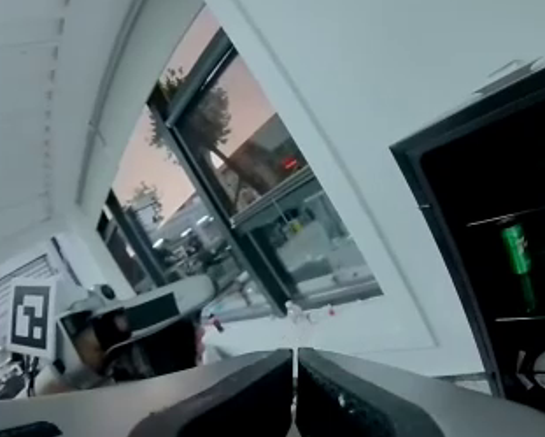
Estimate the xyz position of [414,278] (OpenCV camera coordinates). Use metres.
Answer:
(0.482, 0.204, 0.818)

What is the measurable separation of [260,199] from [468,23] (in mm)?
1199

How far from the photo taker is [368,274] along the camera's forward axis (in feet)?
4.36

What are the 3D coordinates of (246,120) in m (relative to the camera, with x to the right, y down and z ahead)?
(-0.143, -0.520, 1.364)

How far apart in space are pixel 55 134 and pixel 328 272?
2921mm

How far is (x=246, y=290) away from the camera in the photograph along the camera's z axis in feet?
6.64

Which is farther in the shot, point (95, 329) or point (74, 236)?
point (74, 236)

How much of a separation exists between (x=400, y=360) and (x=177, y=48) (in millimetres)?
1938

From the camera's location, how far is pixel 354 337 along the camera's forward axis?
109.7 cm

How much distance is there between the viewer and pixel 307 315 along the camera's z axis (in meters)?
1.46

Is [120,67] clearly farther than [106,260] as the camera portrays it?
No

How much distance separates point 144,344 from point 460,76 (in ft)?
2.57

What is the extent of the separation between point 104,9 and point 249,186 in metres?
1.50

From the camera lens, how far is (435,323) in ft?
2.71

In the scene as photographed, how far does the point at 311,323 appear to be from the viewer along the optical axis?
1.43m

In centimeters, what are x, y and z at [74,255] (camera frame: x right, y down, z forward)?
(-309.5, 55.6, 365.3)

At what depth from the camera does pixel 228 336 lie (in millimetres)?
2026

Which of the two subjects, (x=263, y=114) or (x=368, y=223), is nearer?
(x=368, y=223)

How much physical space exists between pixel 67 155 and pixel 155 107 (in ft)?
5.74

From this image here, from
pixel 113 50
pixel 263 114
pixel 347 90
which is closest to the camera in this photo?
pixel 347 90

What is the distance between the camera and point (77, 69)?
1675 mm

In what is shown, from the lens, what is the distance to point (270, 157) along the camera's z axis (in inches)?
54.03

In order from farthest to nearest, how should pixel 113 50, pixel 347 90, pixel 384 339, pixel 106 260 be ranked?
pixel 106 260 → pixel 113 50 → pixel 384 339 → pixel 347 90
